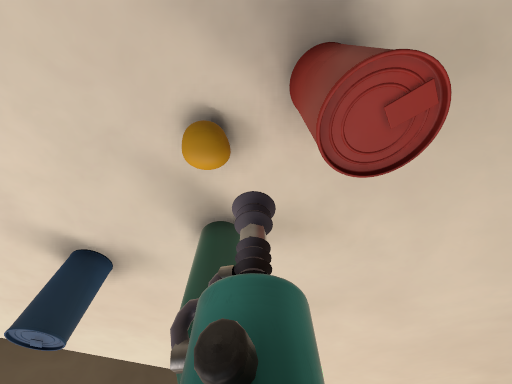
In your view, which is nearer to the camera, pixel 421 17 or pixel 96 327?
pixel 421 17

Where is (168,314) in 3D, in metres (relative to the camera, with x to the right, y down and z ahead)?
(-0.196, 0.274, 0.487)

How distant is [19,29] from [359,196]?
38.9 cm

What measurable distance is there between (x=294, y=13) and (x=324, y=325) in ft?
1.943

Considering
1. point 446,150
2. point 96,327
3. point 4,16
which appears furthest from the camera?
point 96,327

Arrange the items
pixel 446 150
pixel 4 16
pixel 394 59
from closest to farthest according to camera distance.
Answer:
1. pixel 394 59
2. pixel 4 16
3. pixel 446 150

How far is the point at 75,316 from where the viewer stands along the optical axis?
0.991 feet

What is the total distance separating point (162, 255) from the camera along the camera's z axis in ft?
1.204

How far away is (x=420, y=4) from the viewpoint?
179 millimetres

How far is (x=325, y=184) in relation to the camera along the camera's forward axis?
0.930 ft

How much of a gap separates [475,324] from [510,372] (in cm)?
47.9

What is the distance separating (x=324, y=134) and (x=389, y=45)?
0.147m

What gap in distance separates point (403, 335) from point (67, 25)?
2.706ft

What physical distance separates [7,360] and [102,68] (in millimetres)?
4311

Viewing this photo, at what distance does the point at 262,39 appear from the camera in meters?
0.193

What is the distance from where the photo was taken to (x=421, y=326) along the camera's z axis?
525mm

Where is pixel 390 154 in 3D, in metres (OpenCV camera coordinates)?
(0.081, -0.023, 0.131)

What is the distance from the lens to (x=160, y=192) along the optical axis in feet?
0.953

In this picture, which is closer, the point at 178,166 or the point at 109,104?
the point at 109,104

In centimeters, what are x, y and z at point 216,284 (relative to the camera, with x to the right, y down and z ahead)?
(-1.3, 2.9, 6.9)

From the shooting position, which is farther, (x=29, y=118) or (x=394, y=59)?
(x=29, y=118)

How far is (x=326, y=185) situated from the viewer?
0.284 metres

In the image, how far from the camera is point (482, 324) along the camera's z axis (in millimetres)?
519
